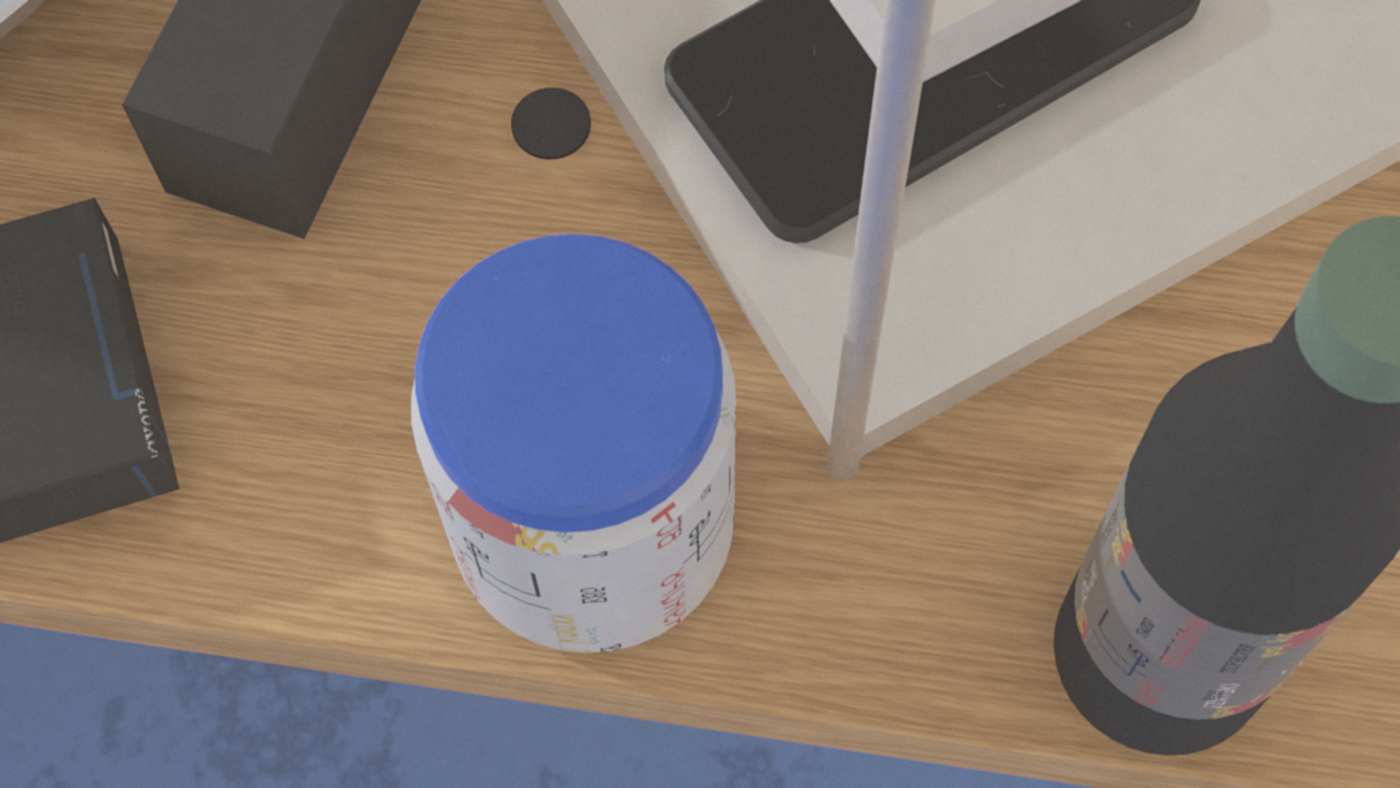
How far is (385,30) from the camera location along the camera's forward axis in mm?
666

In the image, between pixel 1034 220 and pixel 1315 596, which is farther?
pixel 1034 220

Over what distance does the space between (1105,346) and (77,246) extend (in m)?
0.299

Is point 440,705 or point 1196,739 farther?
point 440,705

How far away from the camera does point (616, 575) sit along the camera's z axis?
1.779 feet

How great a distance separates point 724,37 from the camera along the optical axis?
65.4 cm

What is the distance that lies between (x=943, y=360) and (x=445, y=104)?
6.94 inches

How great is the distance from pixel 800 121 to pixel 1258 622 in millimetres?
228

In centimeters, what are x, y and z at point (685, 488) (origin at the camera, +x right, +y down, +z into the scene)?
(-0.3, 2.3, 52.6)

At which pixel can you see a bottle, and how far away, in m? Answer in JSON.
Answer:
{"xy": [1246, 516], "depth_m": 0.452}

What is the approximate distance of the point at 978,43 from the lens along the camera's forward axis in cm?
43.6

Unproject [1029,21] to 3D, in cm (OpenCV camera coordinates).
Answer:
(6.6, -7.5, 44.0)

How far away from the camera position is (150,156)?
641mm

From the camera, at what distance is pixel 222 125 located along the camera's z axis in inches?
24.04

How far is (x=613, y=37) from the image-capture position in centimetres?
66.4

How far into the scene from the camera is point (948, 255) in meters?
0.634

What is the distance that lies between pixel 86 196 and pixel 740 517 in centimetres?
22.3

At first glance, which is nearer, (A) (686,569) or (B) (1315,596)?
(B) (1315,596)
